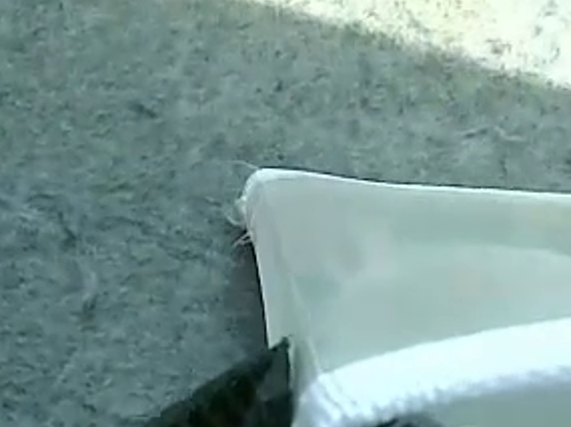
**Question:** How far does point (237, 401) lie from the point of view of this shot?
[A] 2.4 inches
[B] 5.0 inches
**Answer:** [B] 5.0 inches

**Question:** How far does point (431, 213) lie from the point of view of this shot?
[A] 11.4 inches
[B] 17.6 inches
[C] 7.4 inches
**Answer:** [A] 11.4 inches

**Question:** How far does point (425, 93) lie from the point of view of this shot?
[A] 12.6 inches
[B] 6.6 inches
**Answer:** [A] 12.6 inches

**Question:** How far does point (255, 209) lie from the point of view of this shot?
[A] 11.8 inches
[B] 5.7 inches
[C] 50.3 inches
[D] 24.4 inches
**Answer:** [A] 11.8 inches

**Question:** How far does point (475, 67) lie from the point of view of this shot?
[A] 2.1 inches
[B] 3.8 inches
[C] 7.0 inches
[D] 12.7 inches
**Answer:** [D] 12.7 inches

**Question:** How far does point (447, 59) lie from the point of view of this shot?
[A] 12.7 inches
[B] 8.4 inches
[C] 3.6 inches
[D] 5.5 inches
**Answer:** [A] 12.7 inches

